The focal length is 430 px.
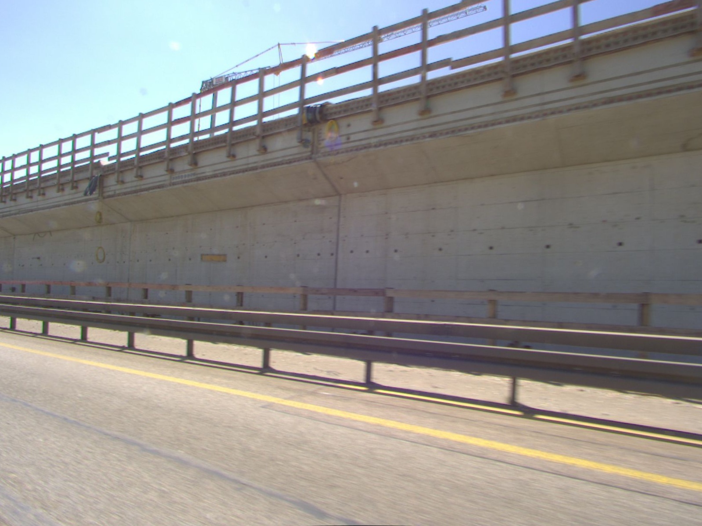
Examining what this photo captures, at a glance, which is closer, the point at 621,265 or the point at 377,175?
the point at 621,265

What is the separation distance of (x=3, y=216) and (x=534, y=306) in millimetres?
23125

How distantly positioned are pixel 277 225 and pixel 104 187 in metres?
7.41

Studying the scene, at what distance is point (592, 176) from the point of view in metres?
7.90

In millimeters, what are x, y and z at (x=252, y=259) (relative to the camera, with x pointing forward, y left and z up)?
(12758, 2905, 89)

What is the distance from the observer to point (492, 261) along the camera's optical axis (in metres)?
8.85

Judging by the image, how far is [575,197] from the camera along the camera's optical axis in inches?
317

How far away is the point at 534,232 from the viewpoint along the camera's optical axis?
8445 millimetres

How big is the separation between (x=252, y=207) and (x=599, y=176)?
897 cm

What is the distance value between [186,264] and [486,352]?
10.1 m

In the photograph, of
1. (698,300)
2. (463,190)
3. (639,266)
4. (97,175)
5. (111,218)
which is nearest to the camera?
(698,300)

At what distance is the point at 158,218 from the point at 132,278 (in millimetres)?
2502

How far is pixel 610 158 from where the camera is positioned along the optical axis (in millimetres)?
7698

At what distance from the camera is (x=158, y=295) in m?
15.2

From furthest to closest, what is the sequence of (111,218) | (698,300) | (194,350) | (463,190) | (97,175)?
(111,218), (97,175), (463,190), (194,350), (698,300)

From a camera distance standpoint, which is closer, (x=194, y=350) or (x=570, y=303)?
(x=570, y=303)

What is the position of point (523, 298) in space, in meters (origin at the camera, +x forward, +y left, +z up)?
(6.95, -2.81, -0.56)

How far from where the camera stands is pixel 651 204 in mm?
7396

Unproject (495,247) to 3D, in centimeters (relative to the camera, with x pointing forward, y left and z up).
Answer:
(882, -297, 31)

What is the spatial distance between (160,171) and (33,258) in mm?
12075

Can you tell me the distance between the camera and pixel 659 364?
284 inches

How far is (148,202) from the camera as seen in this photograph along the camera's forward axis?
1445cm

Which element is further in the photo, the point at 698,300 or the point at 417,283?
the point at 417,283
